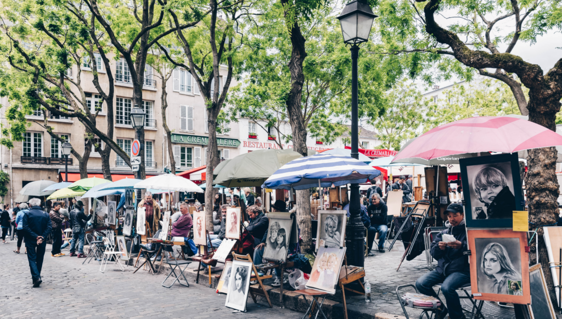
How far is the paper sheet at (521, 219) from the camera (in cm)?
411.3
